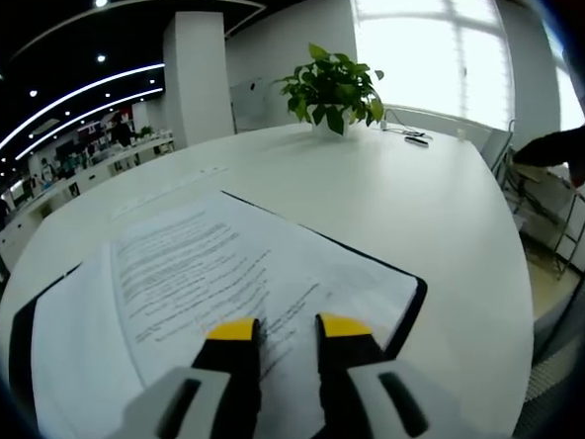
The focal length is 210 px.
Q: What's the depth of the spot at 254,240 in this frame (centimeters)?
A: Roughly 19.5 cm
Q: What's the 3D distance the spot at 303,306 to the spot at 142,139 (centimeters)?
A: Roughly 510.0 cm
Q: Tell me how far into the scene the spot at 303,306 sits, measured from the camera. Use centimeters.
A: Roughly 12.7 cm
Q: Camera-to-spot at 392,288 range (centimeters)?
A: Roughly 12.9 cm
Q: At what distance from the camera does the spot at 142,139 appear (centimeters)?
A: Roughly 350.9 cm
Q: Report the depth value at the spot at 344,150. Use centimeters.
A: Roughly 53.8 cm
